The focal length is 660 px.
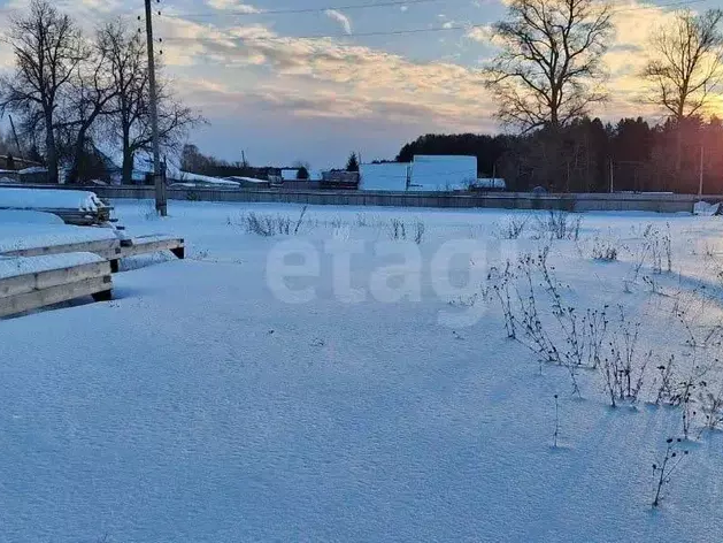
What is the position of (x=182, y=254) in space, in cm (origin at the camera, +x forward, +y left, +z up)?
(973, 259, 24)

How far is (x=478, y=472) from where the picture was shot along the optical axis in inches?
99.1

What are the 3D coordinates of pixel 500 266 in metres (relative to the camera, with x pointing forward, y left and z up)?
(8.77, -1.87, 0.07)

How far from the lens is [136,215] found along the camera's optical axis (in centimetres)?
2147

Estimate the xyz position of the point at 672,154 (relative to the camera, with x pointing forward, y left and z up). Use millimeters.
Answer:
(48446, -23405, 8762)

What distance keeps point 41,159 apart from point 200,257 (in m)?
37.3

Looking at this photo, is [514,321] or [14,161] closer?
[514,321]

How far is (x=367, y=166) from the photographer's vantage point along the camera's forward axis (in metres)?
60.6

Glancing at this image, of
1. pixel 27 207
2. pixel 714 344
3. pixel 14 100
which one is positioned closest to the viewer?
pixel 714 344

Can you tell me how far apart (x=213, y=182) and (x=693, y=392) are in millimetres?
61650

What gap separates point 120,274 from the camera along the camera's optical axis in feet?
25.8

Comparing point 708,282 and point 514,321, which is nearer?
point 514,321

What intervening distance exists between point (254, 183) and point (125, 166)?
27914mm

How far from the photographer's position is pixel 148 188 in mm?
32050

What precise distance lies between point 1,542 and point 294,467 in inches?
38.3

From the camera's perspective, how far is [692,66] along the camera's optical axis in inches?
1538

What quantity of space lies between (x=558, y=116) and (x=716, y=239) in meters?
20.8

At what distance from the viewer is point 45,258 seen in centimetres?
579

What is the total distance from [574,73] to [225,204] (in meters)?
18.4

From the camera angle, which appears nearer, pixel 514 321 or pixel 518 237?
pixel 514 321

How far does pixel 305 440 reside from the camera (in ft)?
9.24

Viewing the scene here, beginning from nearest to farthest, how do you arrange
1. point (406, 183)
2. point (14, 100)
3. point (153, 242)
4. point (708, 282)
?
1. point (708, 282)
2. point (153, 242)
3. point (14, 100)
4. point (406, 183)

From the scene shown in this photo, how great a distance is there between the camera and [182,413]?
309 cm
